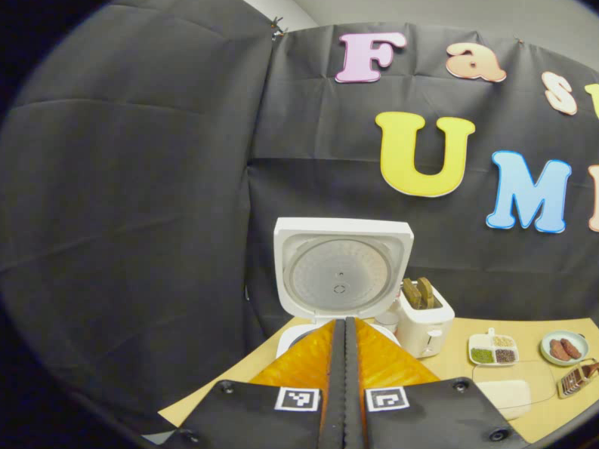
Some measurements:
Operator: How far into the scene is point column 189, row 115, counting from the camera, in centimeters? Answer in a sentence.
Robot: The estimated depth of point column 189, row 115 from the camera is 71.5 centimeters.
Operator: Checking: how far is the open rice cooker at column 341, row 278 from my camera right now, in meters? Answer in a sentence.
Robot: From where the picture was taken, the open rice cooker at column 341, row 278 is about 0.465 meters away.
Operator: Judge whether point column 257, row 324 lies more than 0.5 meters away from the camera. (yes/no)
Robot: yes
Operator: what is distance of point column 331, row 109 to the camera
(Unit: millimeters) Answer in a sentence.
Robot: The camera is separated from point column 331, row 109 by 864 millimeters.
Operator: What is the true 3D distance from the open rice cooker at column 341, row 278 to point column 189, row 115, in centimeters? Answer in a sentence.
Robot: Point column 189, row 115 lies at a distance from the open rice cooker at column 341, row 278 of about 78.1 centimeters.
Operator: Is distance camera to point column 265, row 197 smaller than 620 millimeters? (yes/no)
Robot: no
